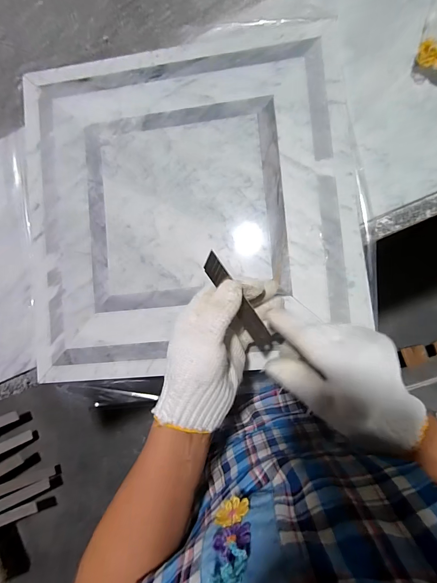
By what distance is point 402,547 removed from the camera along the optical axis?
160mm

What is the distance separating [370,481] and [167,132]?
1.332ft

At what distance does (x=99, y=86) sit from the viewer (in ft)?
1.337

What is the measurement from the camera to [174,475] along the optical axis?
0.262 metres

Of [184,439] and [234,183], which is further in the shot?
[234,183]

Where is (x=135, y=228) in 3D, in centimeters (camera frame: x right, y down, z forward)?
(-9.9, -7.7, 38.1)

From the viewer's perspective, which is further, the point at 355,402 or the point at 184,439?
the point at 184,439

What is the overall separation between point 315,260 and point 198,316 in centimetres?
16.0

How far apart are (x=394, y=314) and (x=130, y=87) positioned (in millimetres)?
1232

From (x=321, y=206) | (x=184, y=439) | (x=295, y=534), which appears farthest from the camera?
(x=321, y=206)

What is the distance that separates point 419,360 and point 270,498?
0.959 metres

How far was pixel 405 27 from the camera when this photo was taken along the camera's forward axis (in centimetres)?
35.8

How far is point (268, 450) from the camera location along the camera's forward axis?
0.330 m

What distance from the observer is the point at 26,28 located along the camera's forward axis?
464 millimetres

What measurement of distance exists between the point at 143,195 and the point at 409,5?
38.8cm

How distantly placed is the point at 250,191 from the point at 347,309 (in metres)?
0.175

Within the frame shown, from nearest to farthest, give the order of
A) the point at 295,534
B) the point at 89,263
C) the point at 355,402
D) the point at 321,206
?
the point at 295,534 → the point at 355,402 → the point at 321,206 → the point at 89,263

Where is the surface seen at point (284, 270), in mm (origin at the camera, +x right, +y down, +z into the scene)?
(77, -23, 350)

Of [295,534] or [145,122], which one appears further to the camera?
[145,122]

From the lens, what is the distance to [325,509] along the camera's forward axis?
192mm

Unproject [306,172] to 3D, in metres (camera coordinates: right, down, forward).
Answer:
(0.103, -0.137, 0.353)

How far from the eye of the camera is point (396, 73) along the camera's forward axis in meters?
0.355

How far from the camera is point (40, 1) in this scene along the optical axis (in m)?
0.463
